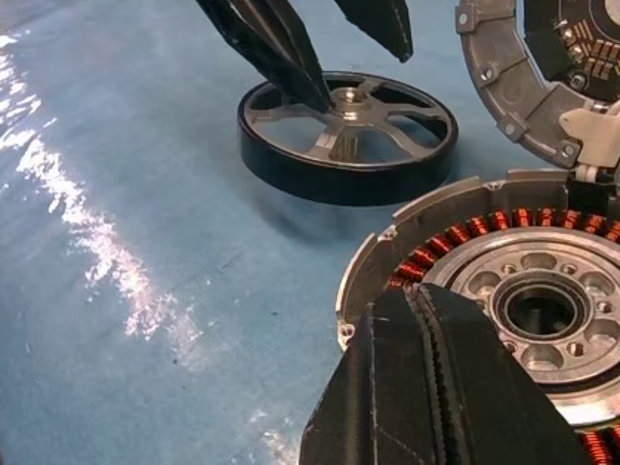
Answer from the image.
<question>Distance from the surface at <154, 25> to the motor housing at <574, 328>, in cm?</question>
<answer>The vector from the motor housing at <574, 328> to the surface at <154, 25> has a length of 40.4 centimetres.</answer>
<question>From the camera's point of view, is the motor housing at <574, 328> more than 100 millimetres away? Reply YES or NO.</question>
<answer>YES</answer>
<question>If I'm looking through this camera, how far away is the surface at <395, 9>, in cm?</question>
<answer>The distance from the camera to the surface at <395, 9> is 22.1 centimetres.</answer>
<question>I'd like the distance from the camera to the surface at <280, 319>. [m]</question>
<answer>The estimated depth of the surface at <280, 319> from the camera is 0.197 metres.</answer>
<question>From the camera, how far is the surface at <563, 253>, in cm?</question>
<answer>The camera is separated from the surface at <563, 253> by 14.7 centimetres.</answer>
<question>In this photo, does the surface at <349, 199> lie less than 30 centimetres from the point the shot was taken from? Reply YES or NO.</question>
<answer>YES</answer>
